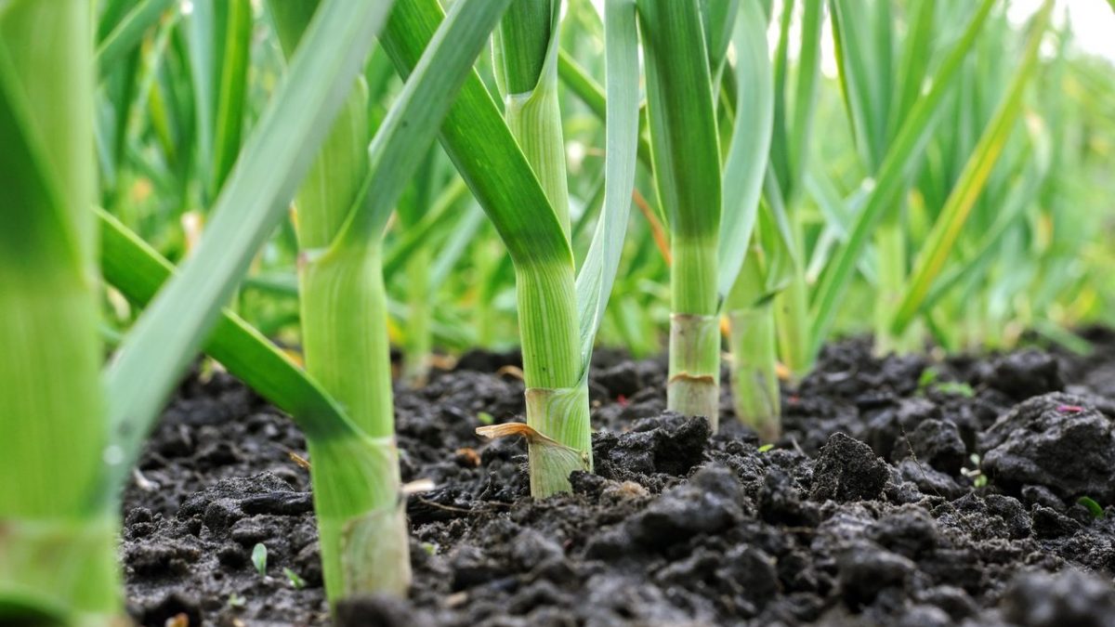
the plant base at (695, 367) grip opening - 17 mm.
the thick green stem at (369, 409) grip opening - 19 mm.
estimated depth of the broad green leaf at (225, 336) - 329 mm.
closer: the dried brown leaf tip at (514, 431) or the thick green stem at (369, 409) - The thick green stem.
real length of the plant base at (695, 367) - 40 mm.
